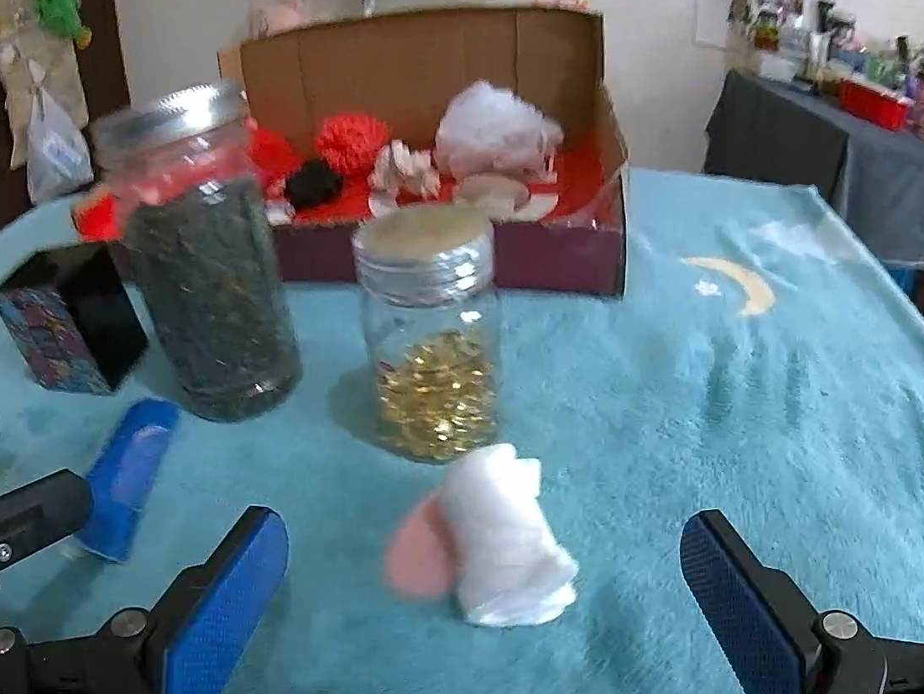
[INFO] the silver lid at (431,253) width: 39 mm
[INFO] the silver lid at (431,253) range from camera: 134 mm
